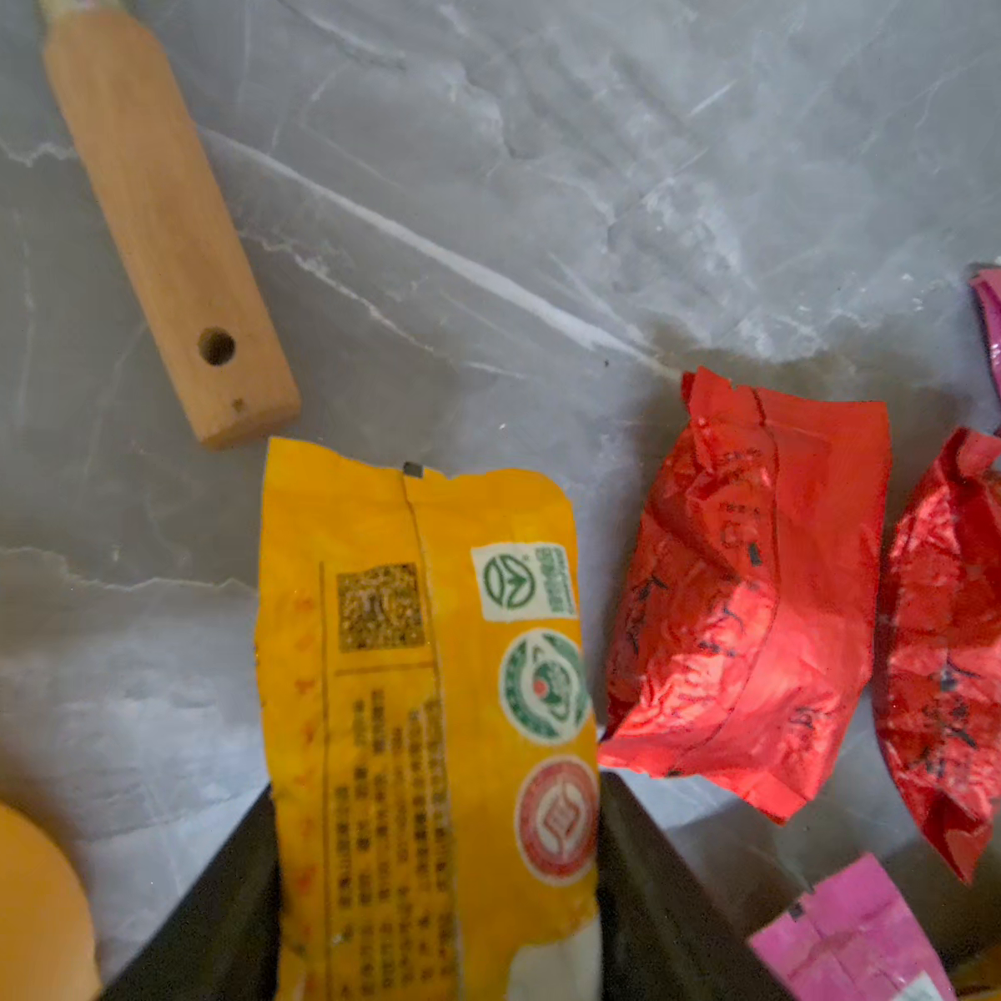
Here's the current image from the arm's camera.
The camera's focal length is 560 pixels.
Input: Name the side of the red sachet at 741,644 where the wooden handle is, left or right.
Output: left
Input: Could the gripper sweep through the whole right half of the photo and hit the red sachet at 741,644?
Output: yes
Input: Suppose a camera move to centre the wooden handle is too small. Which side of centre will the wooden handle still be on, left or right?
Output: left
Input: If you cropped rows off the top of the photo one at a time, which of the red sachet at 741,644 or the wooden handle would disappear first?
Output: the wooden handle
